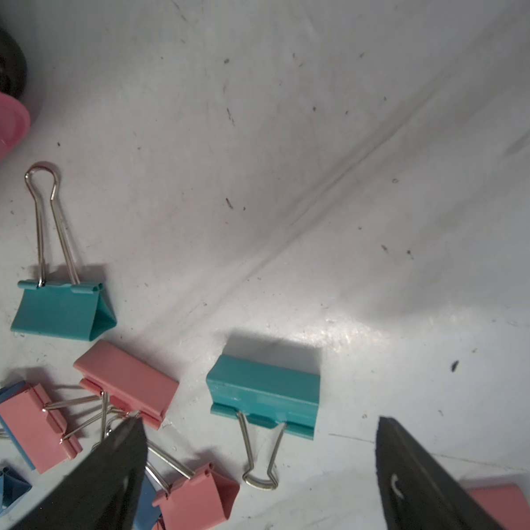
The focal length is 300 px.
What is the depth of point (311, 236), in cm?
11.9
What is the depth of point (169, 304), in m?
0.145
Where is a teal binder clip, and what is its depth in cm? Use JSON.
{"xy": [60, 310], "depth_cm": 14.8}
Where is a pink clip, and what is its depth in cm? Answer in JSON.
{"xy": [140, 389], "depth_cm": 15.0}
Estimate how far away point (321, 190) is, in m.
0.113
